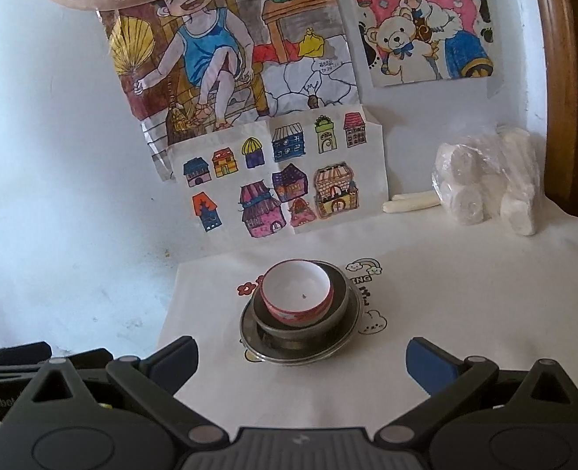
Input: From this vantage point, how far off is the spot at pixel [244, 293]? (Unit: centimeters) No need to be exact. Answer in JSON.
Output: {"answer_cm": 53}
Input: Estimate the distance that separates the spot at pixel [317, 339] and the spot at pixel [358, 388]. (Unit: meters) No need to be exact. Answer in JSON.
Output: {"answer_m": 0.08}
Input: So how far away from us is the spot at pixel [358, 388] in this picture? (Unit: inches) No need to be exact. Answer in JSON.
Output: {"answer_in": 13}
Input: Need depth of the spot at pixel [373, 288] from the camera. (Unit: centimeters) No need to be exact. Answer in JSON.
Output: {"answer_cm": 46}
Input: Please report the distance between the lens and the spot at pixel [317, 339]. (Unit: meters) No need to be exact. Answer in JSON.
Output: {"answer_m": 0.37}
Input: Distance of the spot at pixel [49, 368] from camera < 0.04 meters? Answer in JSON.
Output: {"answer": false}
